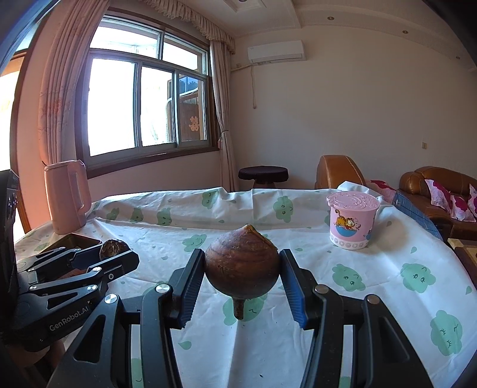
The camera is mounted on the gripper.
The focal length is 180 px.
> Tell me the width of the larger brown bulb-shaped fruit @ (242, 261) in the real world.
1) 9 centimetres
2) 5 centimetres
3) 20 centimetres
2)
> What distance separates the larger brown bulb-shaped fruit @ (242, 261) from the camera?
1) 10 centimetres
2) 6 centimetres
1)
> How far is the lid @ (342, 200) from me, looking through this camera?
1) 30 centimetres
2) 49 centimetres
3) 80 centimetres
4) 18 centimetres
1)
